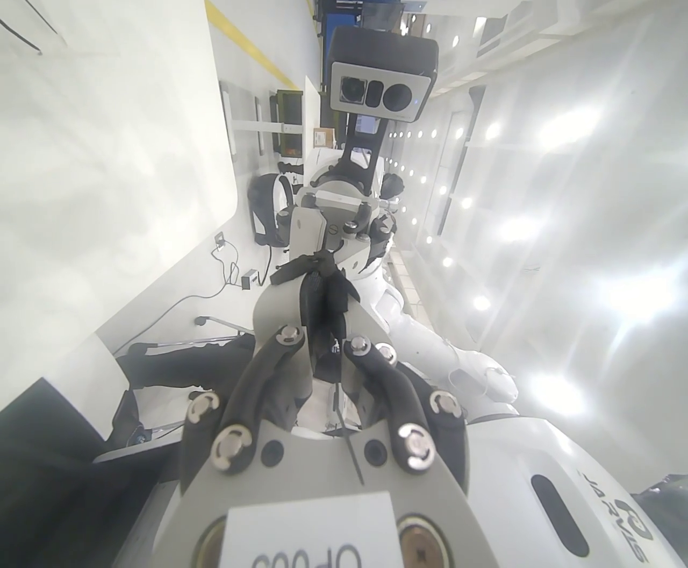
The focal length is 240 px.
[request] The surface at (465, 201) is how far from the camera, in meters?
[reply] approximately 5.315 meters
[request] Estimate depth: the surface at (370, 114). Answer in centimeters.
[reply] approximately 16.8 centimeters
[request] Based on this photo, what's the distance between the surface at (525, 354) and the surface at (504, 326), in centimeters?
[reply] approximately 55.3 centimeters
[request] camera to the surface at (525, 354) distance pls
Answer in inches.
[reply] approximately 160.2 inches
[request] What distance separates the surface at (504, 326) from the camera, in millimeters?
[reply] approximately 4412 millimeters
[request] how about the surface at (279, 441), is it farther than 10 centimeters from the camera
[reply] nope
